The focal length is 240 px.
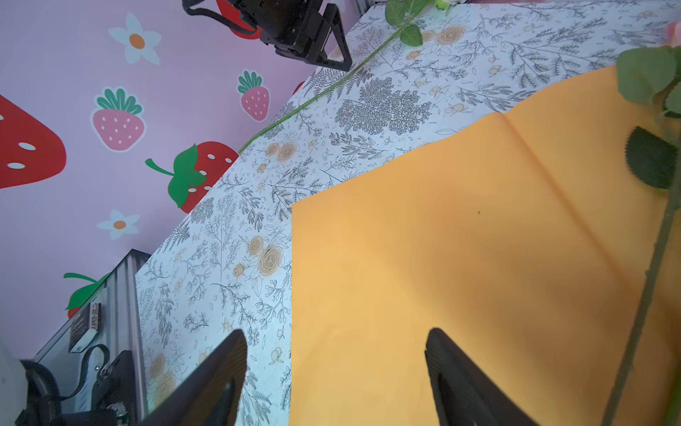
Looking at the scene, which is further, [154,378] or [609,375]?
[154,378]

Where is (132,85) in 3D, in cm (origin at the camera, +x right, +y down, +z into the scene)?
(-33.8, -19.0, 39.5)

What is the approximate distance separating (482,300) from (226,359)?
7.85 inches

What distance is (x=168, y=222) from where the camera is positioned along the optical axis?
52.8cm

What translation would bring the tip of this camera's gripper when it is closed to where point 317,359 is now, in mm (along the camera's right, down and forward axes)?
(-17, 91, 143)

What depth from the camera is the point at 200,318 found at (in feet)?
1.10

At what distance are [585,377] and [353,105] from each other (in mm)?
378

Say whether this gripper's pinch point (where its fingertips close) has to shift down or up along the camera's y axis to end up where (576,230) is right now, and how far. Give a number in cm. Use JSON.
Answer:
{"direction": "up", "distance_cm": 3.4}

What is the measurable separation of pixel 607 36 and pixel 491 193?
0.21 m

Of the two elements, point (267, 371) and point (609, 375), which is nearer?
point (609, 375)

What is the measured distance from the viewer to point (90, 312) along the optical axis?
43.3 cm

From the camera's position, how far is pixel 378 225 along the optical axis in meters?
0.27

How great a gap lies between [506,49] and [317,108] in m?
0.28

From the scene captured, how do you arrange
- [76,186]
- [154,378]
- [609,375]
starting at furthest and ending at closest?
[76,186], [154,378], [609,375]

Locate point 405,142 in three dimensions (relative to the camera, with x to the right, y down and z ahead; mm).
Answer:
(91, -80, 310)

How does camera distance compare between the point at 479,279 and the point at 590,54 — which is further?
the point at 590,54

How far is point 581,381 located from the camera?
6.13 inches

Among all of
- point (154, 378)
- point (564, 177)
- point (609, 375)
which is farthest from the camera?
point (154, 378)

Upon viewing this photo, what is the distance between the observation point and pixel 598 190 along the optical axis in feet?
0.64

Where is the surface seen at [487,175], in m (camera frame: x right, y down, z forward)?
(0.154, -0.030, 0.242)

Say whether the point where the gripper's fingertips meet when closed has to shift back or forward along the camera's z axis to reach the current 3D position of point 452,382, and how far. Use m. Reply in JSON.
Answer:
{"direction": "back", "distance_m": 0.020}

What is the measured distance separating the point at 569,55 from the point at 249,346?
472 millimetres

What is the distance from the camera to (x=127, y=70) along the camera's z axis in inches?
15.06

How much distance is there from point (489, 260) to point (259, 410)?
26.2 cm

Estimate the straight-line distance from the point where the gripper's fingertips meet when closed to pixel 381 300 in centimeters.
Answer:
15.2

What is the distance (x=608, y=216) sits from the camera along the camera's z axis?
0.18 m

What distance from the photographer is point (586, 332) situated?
6.47 inches
